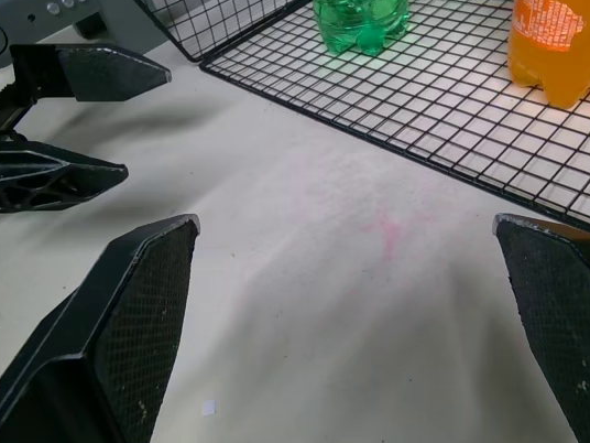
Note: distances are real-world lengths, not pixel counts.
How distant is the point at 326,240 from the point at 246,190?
2.16 inches

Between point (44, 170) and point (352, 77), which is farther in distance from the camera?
point (352, 77)

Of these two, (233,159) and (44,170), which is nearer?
(44,170)

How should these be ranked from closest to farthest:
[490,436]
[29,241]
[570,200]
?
1. [490,436]
2. [570,200]
3. [29,241]

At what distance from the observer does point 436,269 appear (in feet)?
0.512

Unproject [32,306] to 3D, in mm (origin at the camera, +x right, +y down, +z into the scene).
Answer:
(-113, 37, 192)

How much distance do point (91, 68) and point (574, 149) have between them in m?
0.222

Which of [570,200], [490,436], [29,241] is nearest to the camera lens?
[490,436]

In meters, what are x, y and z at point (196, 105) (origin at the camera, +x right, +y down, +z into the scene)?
(-0.063, -0.074, 0.278)

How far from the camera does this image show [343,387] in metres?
0.136

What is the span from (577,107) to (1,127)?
0.858 feet

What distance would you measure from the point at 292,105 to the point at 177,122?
0.073m

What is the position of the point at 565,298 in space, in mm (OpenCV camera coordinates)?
(47, 13, 74)

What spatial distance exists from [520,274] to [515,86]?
16.4 cm

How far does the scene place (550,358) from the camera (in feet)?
0.257

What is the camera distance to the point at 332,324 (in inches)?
5.99

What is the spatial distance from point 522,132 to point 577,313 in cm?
14.6

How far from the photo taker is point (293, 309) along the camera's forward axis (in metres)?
0.160

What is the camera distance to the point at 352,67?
27.0 cm

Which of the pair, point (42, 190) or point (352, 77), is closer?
point (42, 190)

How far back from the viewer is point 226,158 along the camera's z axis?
233 mm

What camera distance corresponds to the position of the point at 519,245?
0.298ft

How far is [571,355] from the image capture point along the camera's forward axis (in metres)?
0.072
